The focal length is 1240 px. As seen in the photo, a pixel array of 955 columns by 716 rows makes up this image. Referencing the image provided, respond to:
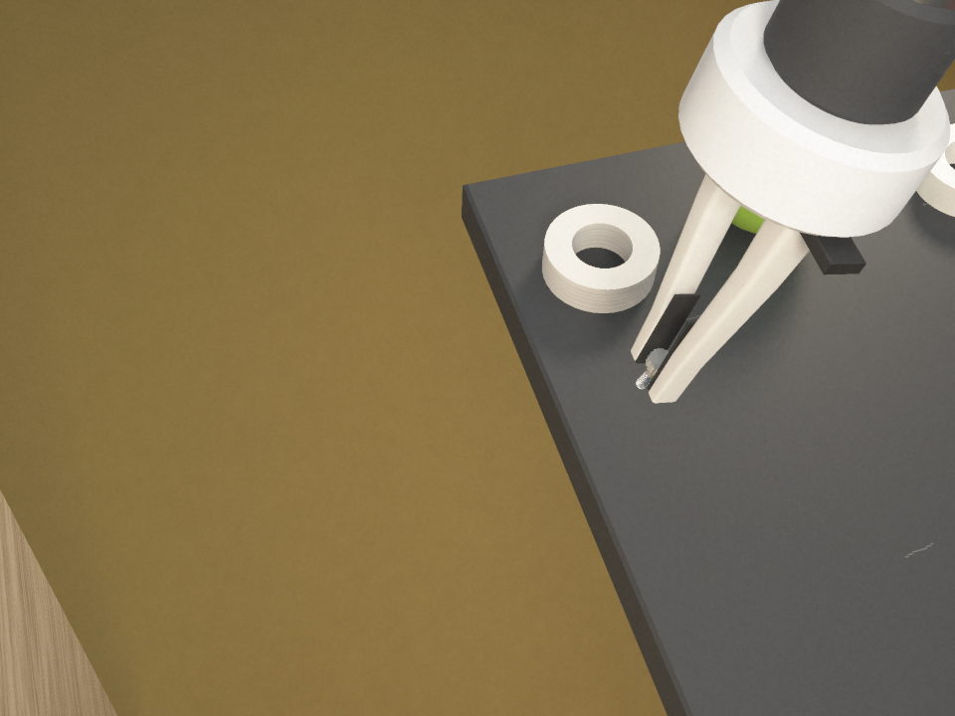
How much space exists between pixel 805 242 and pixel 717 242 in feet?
0.23

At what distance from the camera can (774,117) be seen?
37.9 centimetres

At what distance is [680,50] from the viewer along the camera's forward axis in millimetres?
2072

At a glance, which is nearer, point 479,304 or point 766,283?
point 766,283

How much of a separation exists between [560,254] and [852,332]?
157mm

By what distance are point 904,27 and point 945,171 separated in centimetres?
36.4

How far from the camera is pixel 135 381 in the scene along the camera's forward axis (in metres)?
1.62

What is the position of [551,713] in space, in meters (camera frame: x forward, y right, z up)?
(1.372, 0.082, -0.393)

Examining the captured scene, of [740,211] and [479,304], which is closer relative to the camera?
[740,211]

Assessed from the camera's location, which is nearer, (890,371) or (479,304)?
(890,371)

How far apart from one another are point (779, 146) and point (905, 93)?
0.04m

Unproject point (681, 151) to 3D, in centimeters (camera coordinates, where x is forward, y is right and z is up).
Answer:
(72.2, 11.9, 12.0)

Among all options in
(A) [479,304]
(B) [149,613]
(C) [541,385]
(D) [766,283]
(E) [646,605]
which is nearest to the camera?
(D) [766,283]

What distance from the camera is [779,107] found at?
1.244ft

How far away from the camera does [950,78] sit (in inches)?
80.85

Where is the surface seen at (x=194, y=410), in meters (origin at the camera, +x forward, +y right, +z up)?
(1.599, -0.364, -0.067)

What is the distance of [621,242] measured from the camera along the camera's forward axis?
0.66 metres

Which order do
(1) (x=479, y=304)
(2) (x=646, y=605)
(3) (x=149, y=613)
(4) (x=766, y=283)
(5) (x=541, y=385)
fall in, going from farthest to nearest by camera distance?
(1) (x=479, y=304), (3) (x=149, y=613), (5) (x=541, y=385), (2) (x=646, y=605), (4) (x=766, y=283)

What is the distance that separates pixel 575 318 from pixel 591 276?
2.4cm

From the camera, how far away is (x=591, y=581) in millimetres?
1472

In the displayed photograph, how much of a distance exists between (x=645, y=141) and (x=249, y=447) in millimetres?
799

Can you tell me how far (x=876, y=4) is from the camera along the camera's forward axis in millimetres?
354

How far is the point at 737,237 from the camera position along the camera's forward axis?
68.2 centimetres
